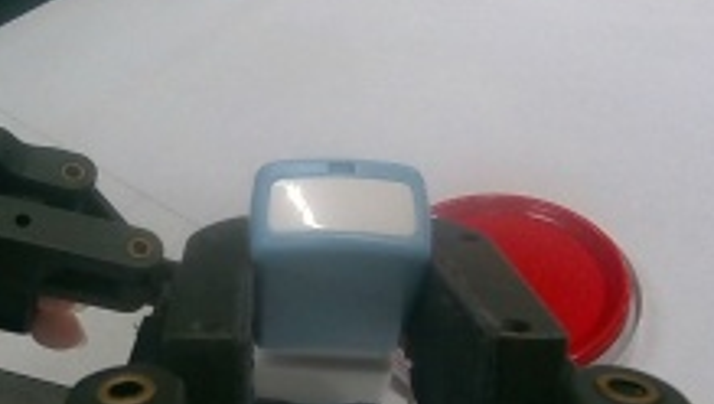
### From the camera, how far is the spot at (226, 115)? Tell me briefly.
Somewhere near 33.9 cm.

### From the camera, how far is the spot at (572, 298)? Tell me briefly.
Somewhere near 21.5 cm.

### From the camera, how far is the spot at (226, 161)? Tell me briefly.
Somewhere near 31.1 cm.

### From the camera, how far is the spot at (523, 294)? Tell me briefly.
Somewhere near 8.1 cm.

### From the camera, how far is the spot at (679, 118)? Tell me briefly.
Somewhere near 29.5 cm.

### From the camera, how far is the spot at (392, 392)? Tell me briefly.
Somewhere near 21.0 cm.

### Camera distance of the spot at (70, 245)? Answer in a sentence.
I'd say 13.2 cm.

